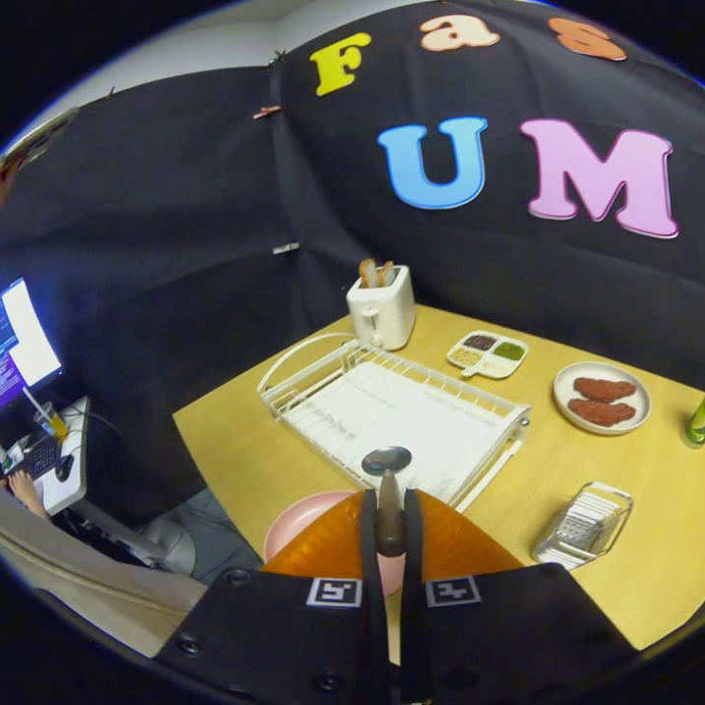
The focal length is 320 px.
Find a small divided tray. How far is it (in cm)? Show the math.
Location: (489, 354)
Endpoints: (448, 352), (525, 357)
Apparent size = sqrt((525 - 448)^2 + (357 - 352)^2) = 77 px
Physical size: about 16.9 cm
Depth = focal length * physical size / apparent size = 320 * 16.9 / 77 = 70.2 cm
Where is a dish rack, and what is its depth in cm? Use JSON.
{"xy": [396, 411], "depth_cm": 55.9}
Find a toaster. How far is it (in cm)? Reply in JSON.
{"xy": [380, 305], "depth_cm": 67.3}
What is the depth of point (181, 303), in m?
0.852
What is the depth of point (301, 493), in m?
0.432
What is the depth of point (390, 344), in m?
0.733
